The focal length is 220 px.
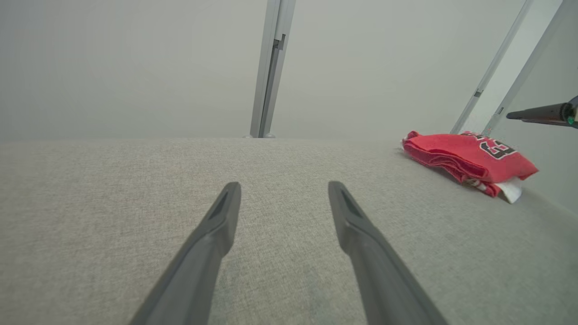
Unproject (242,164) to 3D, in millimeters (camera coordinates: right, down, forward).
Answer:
(-49, -8, 233)

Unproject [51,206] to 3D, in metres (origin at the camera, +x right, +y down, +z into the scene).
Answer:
(-0.156, 0.022, 0.138)

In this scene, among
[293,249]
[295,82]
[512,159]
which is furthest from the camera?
[295,82]

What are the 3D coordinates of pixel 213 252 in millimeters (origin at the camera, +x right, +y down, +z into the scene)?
(-24, 26, 71)

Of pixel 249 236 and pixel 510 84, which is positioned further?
pixel 510 84

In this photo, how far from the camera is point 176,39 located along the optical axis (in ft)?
1.437

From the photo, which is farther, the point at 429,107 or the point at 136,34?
the point at 429,107

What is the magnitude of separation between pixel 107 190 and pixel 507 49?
1384 mm

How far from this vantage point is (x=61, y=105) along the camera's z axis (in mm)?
409

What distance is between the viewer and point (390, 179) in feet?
0.878

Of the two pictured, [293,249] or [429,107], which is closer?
[293,249]

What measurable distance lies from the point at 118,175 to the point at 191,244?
159 mm

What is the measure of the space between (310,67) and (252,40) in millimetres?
178

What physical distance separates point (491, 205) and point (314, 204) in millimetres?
244

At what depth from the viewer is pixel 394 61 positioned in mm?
713

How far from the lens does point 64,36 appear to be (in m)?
0.360

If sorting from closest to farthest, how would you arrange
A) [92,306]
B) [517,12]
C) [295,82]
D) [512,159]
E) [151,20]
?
[92,306] < [512,159] < [151,20] < [295,82] < [517,12]

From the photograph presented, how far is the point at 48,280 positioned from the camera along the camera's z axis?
10.1 centimetres

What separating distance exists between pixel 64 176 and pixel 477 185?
0.453 metres

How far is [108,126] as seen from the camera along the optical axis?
1.521 feet

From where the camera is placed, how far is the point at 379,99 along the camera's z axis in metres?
0.779

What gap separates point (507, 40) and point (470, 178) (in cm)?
103.7

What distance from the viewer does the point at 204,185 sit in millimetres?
189
